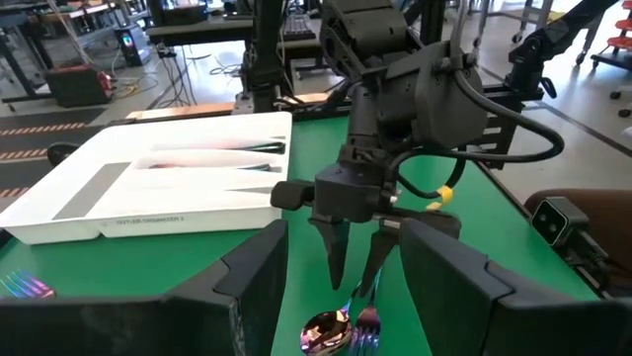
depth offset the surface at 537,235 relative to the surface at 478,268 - 12.8 inches
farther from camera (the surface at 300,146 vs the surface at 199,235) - the surface at 300,146
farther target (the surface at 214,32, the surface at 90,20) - the surface at 90,20
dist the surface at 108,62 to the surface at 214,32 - 159.4 inches
